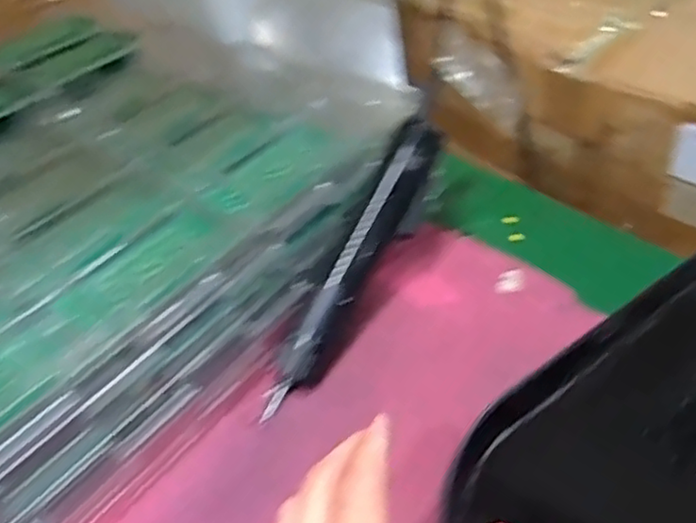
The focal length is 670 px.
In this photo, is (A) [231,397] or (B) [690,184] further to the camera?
(B) [690,184]

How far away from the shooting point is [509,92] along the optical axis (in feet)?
1.493

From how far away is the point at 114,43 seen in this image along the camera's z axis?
2.131 feet

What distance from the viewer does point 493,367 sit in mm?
427

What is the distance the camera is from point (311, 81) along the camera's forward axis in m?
0.615

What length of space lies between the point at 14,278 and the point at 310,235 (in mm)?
190

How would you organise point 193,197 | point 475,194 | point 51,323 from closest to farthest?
point 51,323 → point 193,197 → point 475,194

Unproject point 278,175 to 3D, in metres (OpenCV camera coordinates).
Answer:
(-0.046, -0.061, 0.480)

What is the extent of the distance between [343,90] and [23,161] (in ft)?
0.885

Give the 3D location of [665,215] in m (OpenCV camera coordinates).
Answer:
(0.348, -0.050, 0.688)

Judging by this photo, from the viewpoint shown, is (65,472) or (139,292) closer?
(65,472)

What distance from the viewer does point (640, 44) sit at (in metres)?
0.662

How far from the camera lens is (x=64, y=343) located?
41.1 cm

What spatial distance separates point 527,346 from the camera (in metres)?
0.432

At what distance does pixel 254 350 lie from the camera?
444 millimetres

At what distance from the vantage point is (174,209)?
18.84 inches

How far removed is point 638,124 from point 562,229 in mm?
207

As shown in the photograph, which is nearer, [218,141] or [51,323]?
[51,323]

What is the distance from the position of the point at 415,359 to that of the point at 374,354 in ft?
0.090

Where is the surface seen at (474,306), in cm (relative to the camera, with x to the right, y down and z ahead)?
(9.2, 3.2, 46.7)

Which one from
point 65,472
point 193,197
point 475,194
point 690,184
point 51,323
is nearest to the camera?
point 65,472

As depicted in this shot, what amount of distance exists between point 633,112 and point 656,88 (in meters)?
0.032

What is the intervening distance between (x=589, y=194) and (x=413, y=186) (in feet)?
1.185
